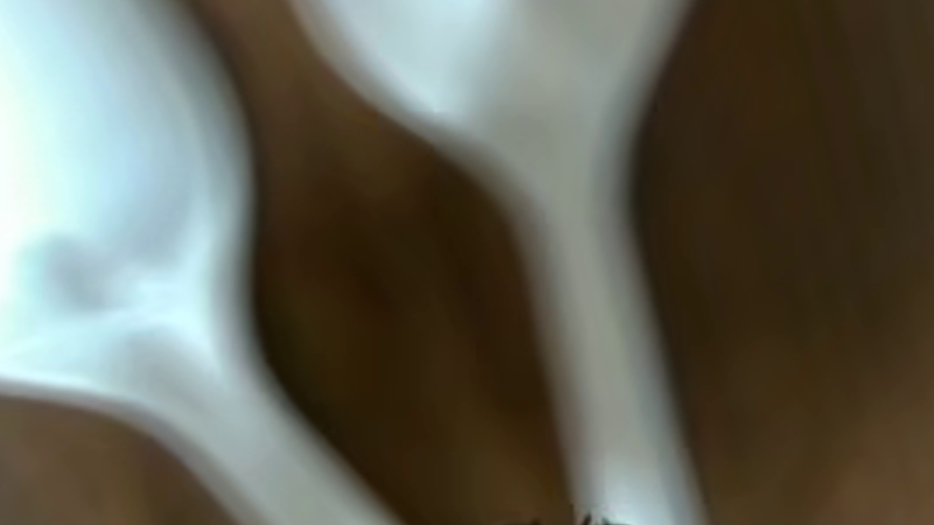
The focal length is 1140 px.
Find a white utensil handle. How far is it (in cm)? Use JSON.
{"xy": [620, 432], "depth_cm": 13.2}
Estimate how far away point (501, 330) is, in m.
0.123
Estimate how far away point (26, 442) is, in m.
0.107
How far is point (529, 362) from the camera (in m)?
0.126
